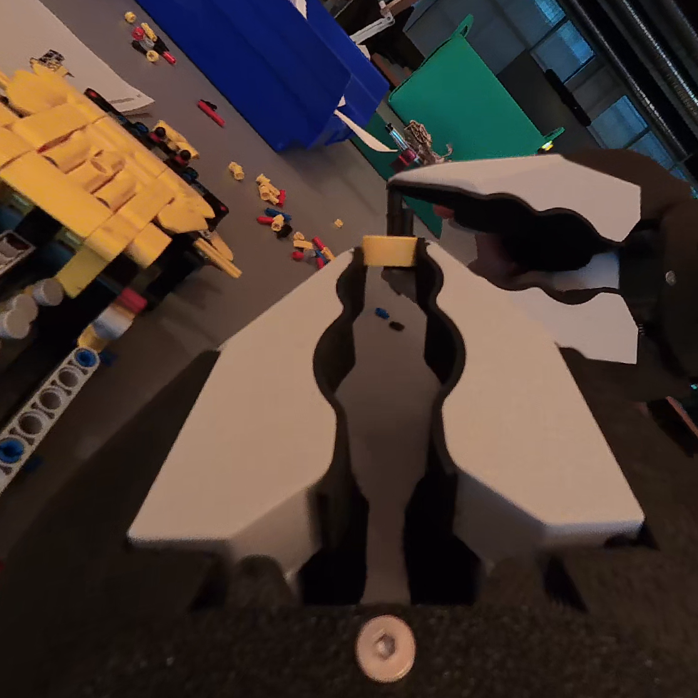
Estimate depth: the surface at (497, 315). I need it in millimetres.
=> Roughly 101mm
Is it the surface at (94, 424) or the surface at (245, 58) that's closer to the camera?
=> The surface at (94, 424)
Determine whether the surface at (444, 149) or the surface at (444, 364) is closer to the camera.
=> The surface at (444, 364)
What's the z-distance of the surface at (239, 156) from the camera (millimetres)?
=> Roughly 396mm
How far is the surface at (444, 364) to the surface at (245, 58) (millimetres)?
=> Roughly 426mm
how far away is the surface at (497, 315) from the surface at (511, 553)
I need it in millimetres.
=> Roughly 48mm
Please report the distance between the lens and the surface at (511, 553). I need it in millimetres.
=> Roughly 69mm
